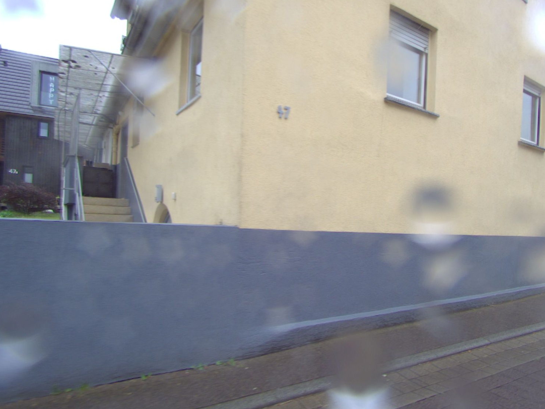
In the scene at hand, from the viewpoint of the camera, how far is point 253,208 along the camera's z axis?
3721 mm

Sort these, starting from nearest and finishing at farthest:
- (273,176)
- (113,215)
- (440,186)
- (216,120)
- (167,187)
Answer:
(273,176)
(216,120)
(440,186)
(167,187)
(113,215)

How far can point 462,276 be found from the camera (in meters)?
5.61

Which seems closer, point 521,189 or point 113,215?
point 521,189

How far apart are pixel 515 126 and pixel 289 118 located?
16.0ft

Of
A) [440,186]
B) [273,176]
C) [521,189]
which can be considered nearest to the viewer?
[273,176]

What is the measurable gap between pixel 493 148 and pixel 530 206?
1.80 m

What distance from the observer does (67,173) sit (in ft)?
28.3

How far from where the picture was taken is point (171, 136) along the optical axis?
5.67 m

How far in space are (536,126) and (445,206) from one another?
11.3ft

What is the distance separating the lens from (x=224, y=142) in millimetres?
3882

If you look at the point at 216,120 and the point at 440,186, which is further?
the point at 440,186

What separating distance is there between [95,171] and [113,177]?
0.52 meters

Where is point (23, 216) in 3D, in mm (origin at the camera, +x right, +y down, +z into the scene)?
(-12915, 585, 19587)

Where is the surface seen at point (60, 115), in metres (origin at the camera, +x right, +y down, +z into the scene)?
(-5.98, -2.42, 10.68)

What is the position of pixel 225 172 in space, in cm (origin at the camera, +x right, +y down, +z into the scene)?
(-49, -32, 383)

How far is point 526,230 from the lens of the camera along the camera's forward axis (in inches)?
268

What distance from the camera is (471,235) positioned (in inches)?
227

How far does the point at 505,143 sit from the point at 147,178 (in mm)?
6656

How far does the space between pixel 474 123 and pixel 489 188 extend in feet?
3.66

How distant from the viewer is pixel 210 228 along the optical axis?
388 centimetres

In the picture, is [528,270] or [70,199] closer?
[528,270]

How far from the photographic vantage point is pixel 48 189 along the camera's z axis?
78.4 feet
